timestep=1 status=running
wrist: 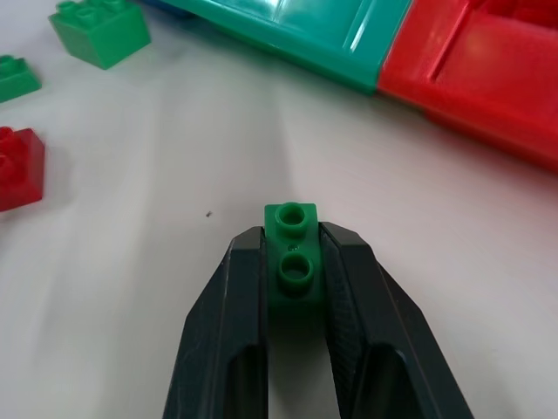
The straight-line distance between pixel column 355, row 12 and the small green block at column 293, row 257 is 3 inches.
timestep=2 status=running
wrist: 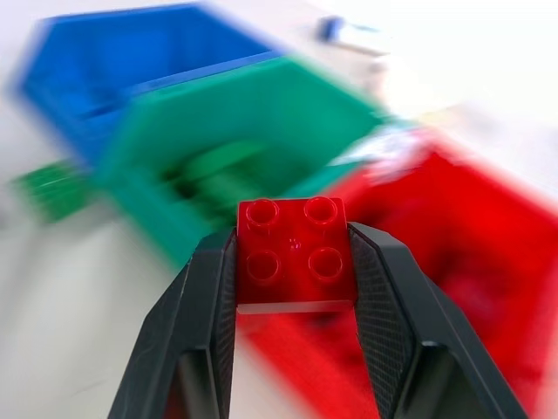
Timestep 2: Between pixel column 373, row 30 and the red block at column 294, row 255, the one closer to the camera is the red block at column 294, row 255.
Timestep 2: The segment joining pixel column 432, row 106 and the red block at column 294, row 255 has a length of 16 inches.
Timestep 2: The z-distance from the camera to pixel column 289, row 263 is 4 inches.
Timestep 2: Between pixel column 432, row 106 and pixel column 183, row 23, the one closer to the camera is pixel column 183, row 23.
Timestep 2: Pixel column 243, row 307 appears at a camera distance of 3 inches.
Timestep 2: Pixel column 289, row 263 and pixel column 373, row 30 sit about 22 inches from each other.
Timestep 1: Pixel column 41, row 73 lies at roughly 7 inches from the camera.
